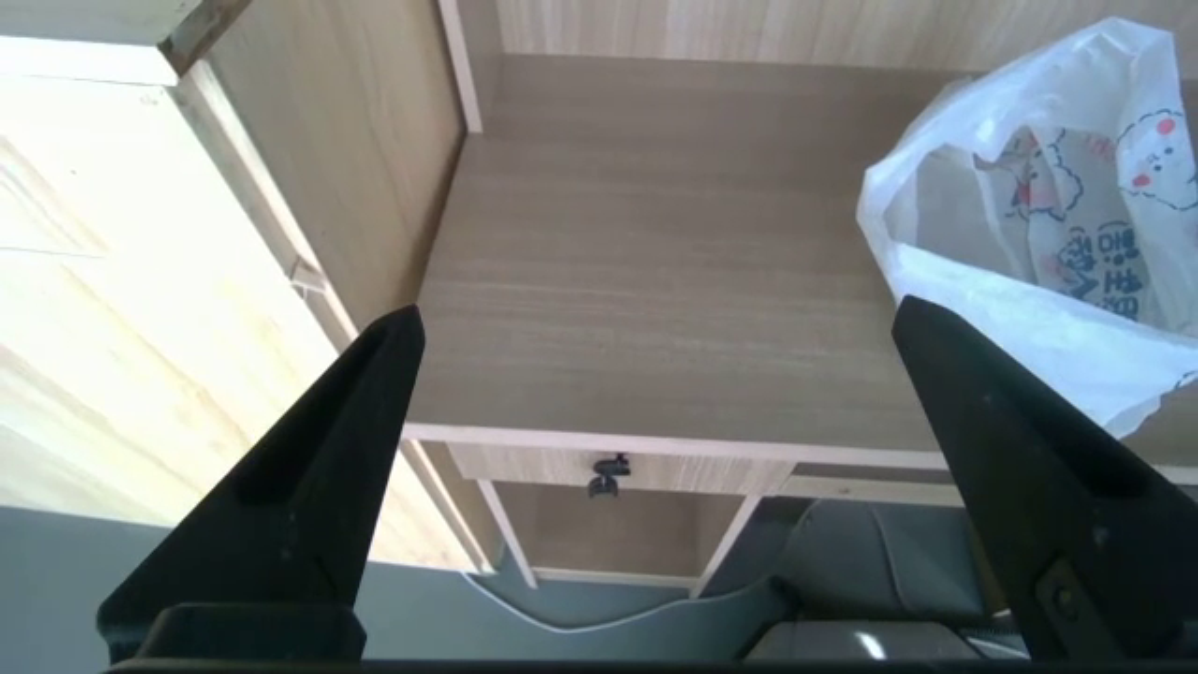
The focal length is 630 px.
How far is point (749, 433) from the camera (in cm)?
44.7
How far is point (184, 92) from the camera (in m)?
0.286
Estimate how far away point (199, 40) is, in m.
0.282
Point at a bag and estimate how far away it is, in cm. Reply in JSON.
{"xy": [1051, 206], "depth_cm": 54.8}
